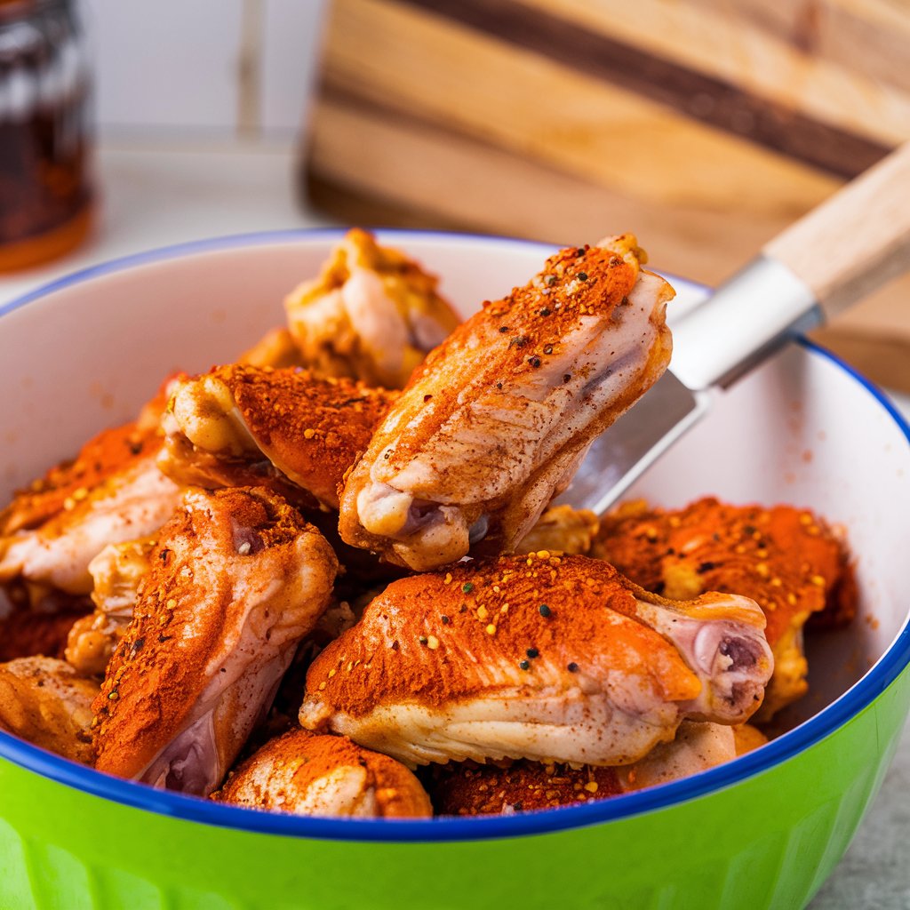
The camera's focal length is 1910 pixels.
Input: How wide does the chicken wing flat near 536,665 measure?
Output: ~3.8 centimeters
Input: What does the metal ferrule near 742,325 measure across?
Output: ~2.0 centimeters
Input: Give an estimate of the overall length of the chicken wing flat near 536,665.
Output: ~8.5 centimeters
Input: Camera distance of the metal ferrule near 742,325?
Output: ~45.8 centimeters
